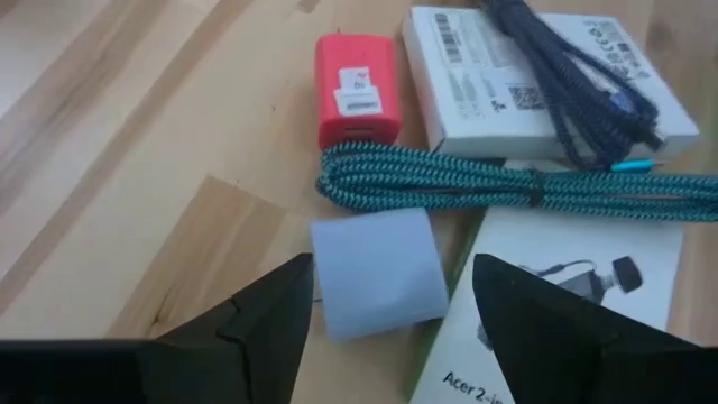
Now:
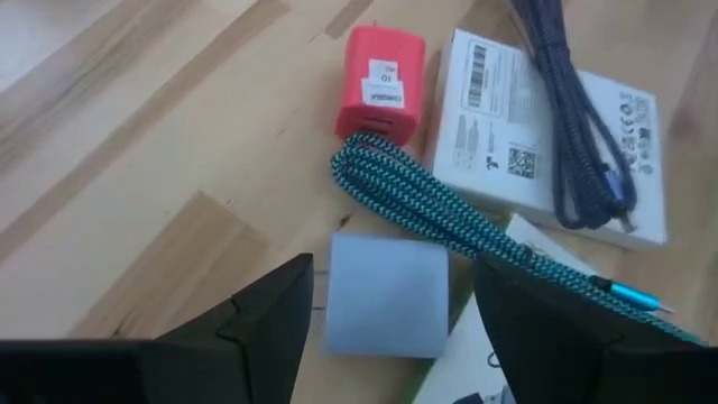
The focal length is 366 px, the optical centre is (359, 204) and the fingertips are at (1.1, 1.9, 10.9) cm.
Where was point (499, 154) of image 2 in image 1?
[502, 96]
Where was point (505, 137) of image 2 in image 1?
[500, 80]
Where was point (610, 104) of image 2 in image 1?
[580, 32]
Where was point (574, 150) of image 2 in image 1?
[567, 87]
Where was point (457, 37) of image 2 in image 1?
[414, 13]
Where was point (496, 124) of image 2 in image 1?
[485, 71]
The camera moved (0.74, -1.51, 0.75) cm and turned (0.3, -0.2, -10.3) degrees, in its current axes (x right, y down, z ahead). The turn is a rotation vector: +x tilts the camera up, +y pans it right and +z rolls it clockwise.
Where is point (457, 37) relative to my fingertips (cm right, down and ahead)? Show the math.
In image 1: (414, 13)
Lens distortion: small
Without the rotation = (414, 13) rotated by (-0.3, 0.2, 10.3) degrees = (448, 28)
Parallax in x = 448 - 457 = -9 px, too small to triangulate
Depth by eye ≈ 17.2 cm
Right of the camera = (x - centre x) · depth / focal length = (457 - 359) · 17.2 / 366 = 4.6 cm
Down from the camera = (y - centre y) · depth / focal length = (37 - 204) · 17.2 / 366 = -7.8 cm
From the fingertips = (right, down, depth) - fingertips = (4.6, -7.8, 17.2) - (1.1, 1.9, 10.9) = (3.5, -9.7, 6.3) cm
Is that point where the fingertips would close? no
